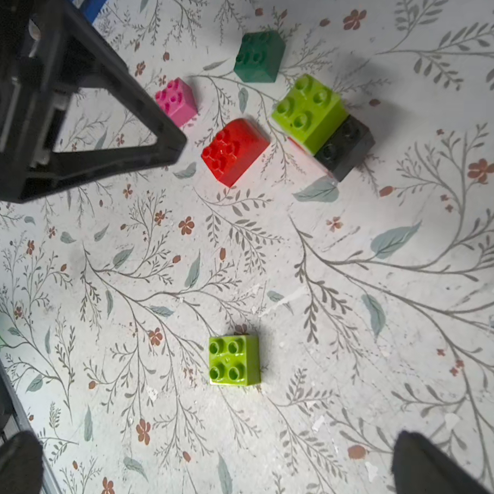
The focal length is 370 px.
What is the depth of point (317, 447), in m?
0.234
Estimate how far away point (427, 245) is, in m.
0.222
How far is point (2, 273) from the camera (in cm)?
49.4
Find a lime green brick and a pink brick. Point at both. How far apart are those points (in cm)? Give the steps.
Lime green brick: pixel (311, 114), depth ≈ 21.4 cm
Pink brick: pixel (174, 99), depth ≈ 34.6 cm
Offset in the image plane ≈ 11.3 cm
Depth offset = 34.6 − 21.4 = 13.2 cm
Distance = √(offset in the image plane² + depth offset²) = √(11.3² + 13.2²) = 17.4 cm
